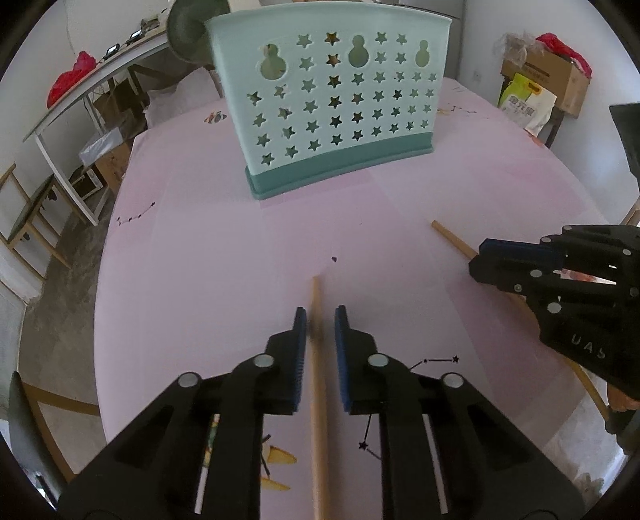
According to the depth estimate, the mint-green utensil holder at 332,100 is 14.8 cm from the camera.
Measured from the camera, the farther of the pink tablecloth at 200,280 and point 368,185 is point 368,185.
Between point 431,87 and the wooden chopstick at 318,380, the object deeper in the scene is point 431,87.
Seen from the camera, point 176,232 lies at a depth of 17.7 cm.
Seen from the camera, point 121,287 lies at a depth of 15.0 cm.
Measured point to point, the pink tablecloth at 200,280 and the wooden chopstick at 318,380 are 9.9 cm apart.
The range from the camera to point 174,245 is 17.0 cm.
